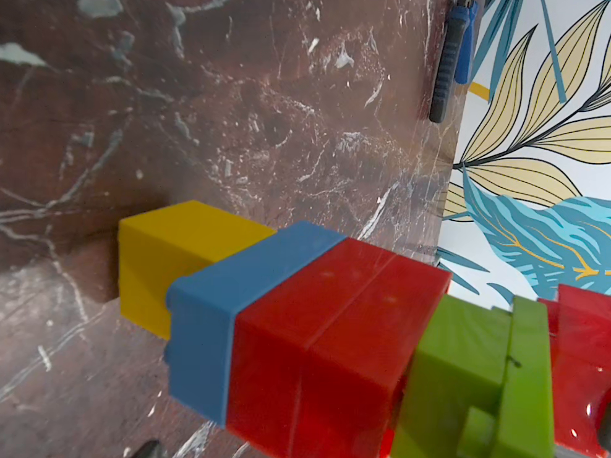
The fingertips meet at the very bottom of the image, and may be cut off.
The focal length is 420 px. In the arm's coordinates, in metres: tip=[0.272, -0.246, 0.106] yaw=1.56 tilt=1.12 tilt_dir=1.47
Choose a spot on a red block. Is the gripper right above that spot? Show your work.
Red block: at (357, 361)
Going straight down, the gripper lands at: (329, 450)
Error right in the picture ≈ 0.007 m
Error up in the picture ≈ 0.023 m
Picture right, in the arm's axes = (cos(yaw), sin(yaw)) = (cos(1.56), sin(1.56)) = (0.011, 1.000)
Picture up, in the arm's axes = (-sin(yaw), cos(yaw)) = (-1.000, 0.011)
Move = error right * picture right + error up * picture up = 0.007 * (0.011, 1.000) + 0.023 * (-1.000, 0.011) = (-0.023, 0.007) m
New position = tip + move = (0.272, -0.246) + (-0.023, 0.007) = (0.249, -0.239) m
Distance to move = sqrt((-0.023)^2 + 0.007^2) = 0.024 m
Lined up (within 0.02 m)? 0.024 >= 0.02, so no
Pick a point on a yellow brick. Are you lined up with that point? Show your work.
Yellow brick: at (175, 240)
Going straight down, the gripper lands at: (329, 450)
Error right in the picture ≈ 0.023 m, after correcting for the viewing angle (in raw pixels, the point is left of the landing spot)
Error up in the picture ≈ 0.022 m
Picture right, in the arm's axes = (cos(yaw), sin(yaw)) = (cos(1.56), sin(1.56)) = (0.011, 1.000)
Picture up, in the arm's axes = (-sin(yaw), cos(yaw)) = (-1.000, 0.011)
Move = error right * picture right + error up * picture up = 0.023 * (0.011, 1.000) + 0.022 * (-1.000, 0.011) = (-0.022, 0.023) m
New position = tip + move = (0.272, -0.246) + (-0.022, 0.023) = (0.250, -0.223) m
Distance to move = sqrt((-0.022)^2 + 0.023^2) = 0.032 m
Lined up (within 0.02 m)? 0.032 >= 0.02, so no
